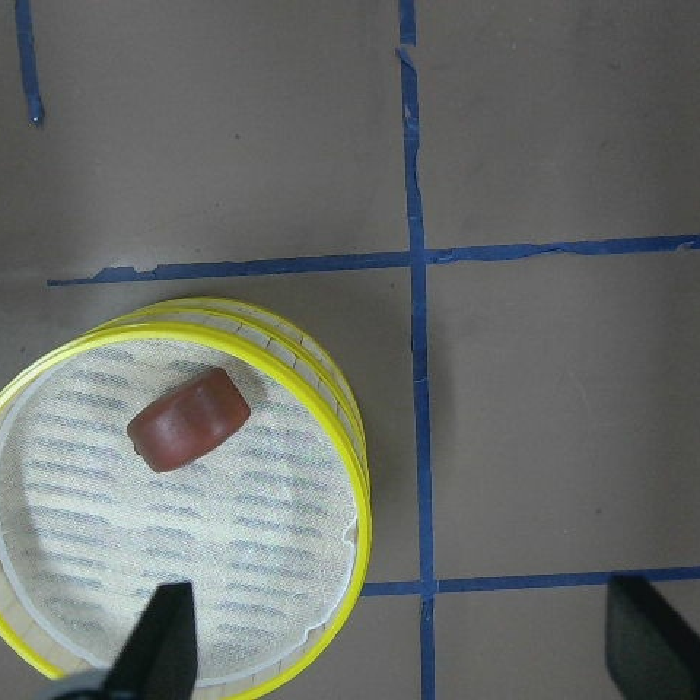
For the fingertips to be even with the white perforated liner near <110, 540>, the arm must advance 232 mm.
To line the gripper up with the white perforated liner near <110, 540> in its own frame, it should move 152 mm to the left and 81 mm down.
